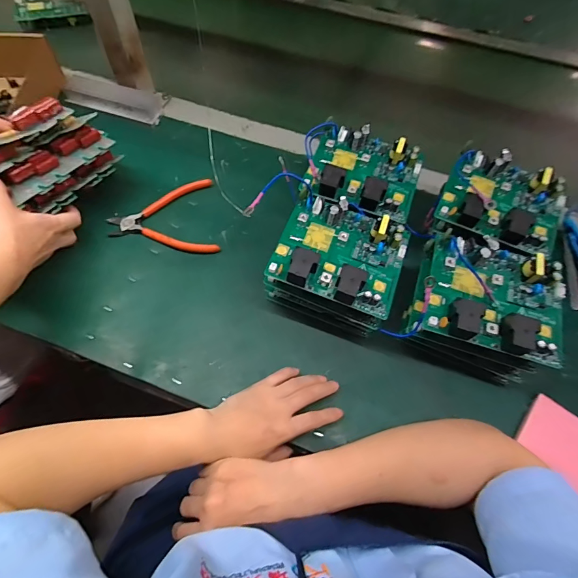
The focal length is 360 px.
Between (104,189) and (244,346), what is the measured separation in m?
0.299

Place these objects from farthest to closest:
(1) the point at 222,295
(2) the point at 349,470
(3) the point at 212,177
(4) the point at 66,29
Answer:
(4) the point at 66,29 > (3) the point at 212,177 > (1) the point at 222,295 > (2) the point at 349,470

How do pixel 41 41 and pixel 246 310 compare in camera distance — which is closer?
pixel 246 310

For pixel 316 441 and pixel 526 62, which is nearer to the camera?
pixel 316 441

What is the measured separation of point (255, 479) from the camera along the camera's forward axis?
30.4 centimetres

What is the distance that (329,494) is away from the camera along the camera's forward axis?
302 millimetres

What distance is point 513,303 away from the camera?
0.364 m

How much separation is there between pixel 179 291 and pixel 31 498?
250mm

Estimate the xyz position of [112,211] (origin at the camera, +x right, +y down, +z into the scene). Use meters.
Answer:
(-0.238, -0.105, 0.487)

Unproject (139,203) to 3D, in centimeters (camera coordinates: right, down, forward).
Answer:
(-20.7, -11.8, 50.1)

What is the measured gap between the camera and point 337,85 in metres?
0.760

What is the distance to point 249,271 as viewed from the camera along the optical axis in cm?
45.1

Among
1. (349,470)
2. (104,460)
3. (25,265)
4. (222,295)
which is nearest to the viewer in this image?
(104,460)

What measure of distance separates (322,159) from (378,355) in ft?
0.805

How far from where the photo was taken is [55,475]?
244 millimetres

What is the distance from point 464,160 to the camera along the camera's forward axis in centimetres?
43.8

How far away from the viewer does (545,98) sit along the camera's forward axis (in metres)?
0.790

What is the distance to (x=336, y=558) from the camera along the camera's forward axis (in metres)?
0.236

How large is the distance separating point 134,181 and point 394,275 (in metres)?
0.382

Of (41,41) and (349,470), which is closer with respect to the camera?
(349,470)

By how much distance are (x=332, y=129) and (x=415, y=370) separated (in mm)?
308

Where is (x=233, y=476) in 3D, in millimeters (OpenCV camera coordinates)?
(-47, 160, 308)

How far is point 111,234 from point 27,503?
325 millimetres
